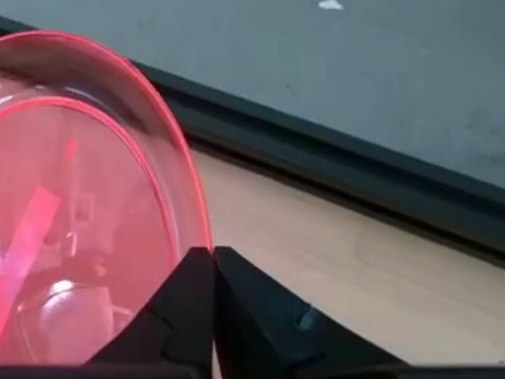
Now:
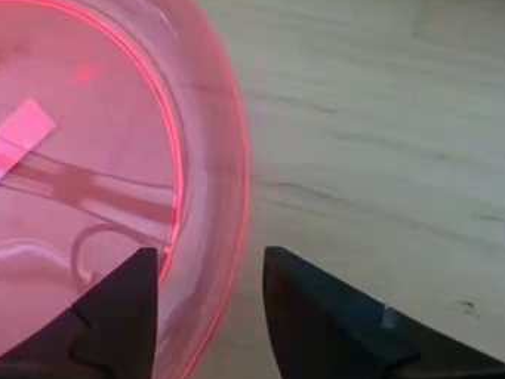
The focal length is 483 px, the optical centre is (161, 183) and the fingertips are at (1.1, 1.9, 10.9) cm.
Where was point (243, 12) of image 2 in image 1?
[240, 216]
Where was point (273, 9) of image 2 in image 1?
[261, 218]
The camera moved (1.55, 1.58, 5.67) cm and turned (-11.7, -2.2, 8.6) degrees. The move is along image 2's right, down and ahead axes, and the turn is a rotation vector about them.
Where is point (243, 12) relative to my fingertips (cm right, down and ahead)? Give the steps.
In image 1: (240, 216)
Lens distortion: small
With the camera's turn undone = (240, 216) rotated by (11.7, 2.2, -8.6) degrees = (257, 103)
Parallax in y = 103 - 12 = 91 px
Pixels from centre = 103 - 183 = -80 px
Depth = (focal length * move down - pixels from centre * move ahead) / parallax = (483 * 1.58 - (-80) * 5.67) / 91 = (763.14 - (-453.6)) / 91 = 1216.74 / 91 = 13.4 cm
Right of the camera = (x - centre x) * depth / focal length = (243 - 161) * 13.4 / 483 = 2.3 cm
Down from the camera = (y - centre y) * depth / focal length = (12 - 183) * 13.4 / 483 = -4.7 cm
From the fingertips = (right, down, depth) - fingertips = (2.3, -4.7, 13.4) - (1.1, 1.9, 10.9) = (1.2, -6.6, 2.5) cm
Would the fingertips close on that exact spot? no
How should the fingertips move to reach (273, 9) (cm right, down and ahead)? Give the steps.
In image 1: (261, 218)
Lens distortion: small
With the camera's turn undone = (261, 218) rotated by (11.7, 2.2, -8.6) degrees = (278, 102)
Parallax in y = 102 - 9 = 93 px
Pixels from centre = 102 - 183 = -81 px
Depth = (focal length * move down - pixels from centre * move ahead) / parallax = (483 * 1.58 - (-81) * 5.67) / 93 = (763.14 - (-459.27)) / 93 = 1222.41 / 93 = 13.1 cm
Right of the camera = (x - centre x) * depth / focal length = (273 - 161) * 13.1 / 483 = 3.0 cm
Down from the camera = (y - centre y) * depth / focal length = (9 - 183) * 13.1 / 483 = -4.7 cm
From the fingertips = (right, down, depth) - fingertips = (3.0, -4.7, 13.1) - (1.1, 1.9, 10.9) = (1.9, -6.6, 2.2) cm
Would the fingertips close on that exact spot? no
